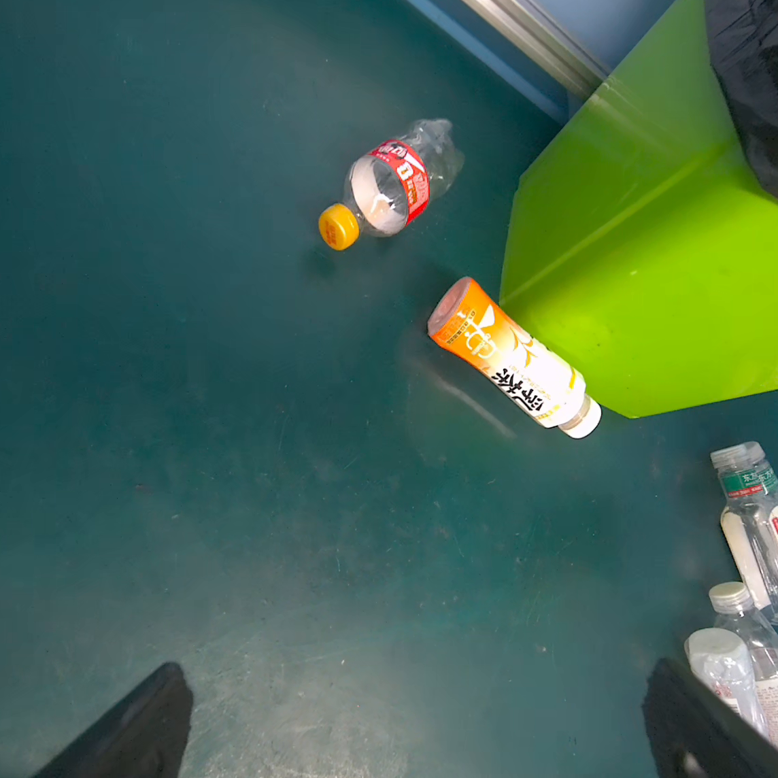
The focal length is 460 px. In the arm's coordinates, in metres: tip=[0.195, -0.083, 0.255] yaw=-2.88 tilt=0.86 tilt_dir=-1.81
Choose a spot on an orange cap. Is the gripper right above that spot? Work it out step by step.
Orange cap: pixel (337, 222)
Spot straight below the gripper: (231, 585)
Gap right in the picture ≈ 0.047 m
Gap up in the picture ≈ 0.243 m
Picture right, in the arm's axes = (cos(yaw), sin(yaw)) = (cos(-2.88), sin(-2.88)) = (-0.966, -0.259)
Picture up, in the arm's axes = (-sin(yaw), cos(yaw)) = (0.259, -0.966)
Move = gap right × picture right + gap up × picture up = 0.047 × (-0.966, -0.259) + 0.243 × (0.259, -0.966) = (0.018, -0.247) m
Goal = tip + move = (0.195, -0.083) + (0.018, -0.247) = (0.213, -0.330) m
Distance to move = √(0.018² + (-0.247)²) = 0.248 m
Lined up (within 0.02 m)? 0.248 ≥ 0.02, so no
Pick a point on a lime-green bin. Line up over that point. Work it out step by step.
Lime-green bin: pixel (691, 293)
Spot straight below the gripper: (231, 585)
Gap right in the picture ≈ 0.283 m
Gap up in the picture ≈ 0.191 m
Picture right, in the arm's axes = (cos(yaw), sin(yaw)) = (cos(-2.88), sin(-2.88)) = (-0.966, -0.259)
Picture up, in the arm's axes = (-sin(yaw), cos(yaw)) = (0.259, -0.966)
Move = gap right × picture right + gap up × picture up = 0.283 × (-0.966, -0.259) + 0.191 × (0.259, -0.966) = (-0.224, -0.258) m
Goal = tip + move = (0.195, -0.083) + (-0.224, -0.258) = (-0.029, -0.341) m
Distance to move = √((-0.224)² + (-0.258)²) = 0.342 m
Lined up already (within 0.02 m)? 0.342 ≥ 0.02, so no
